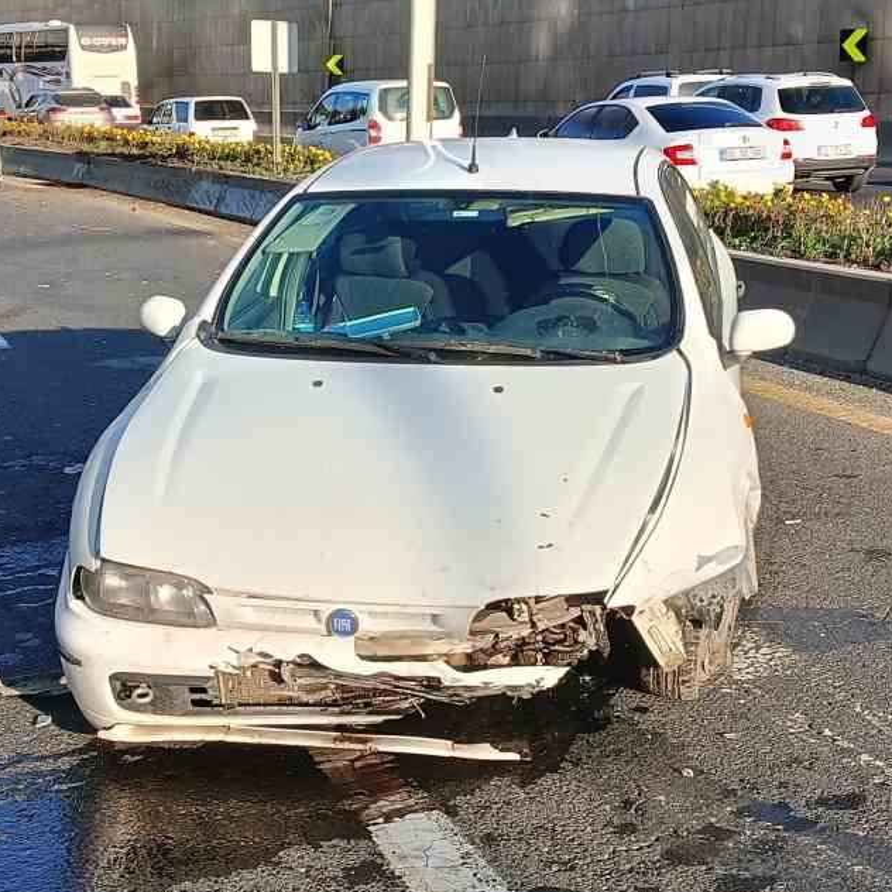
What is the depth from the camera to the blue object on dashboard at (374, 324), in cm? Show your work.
Edge pixels: (326, 331), (421, 310)
Physical span across the line of sight ≈ 31.9 cm
Apparent span = √((421 − 326)² + (331 − 310)²) = 97 px
Focal length ≈ 1670 px
Distance = focal length × physical span ÷ apparent span = 1670 × 31.9 ÷ 97 = 549.2 cm
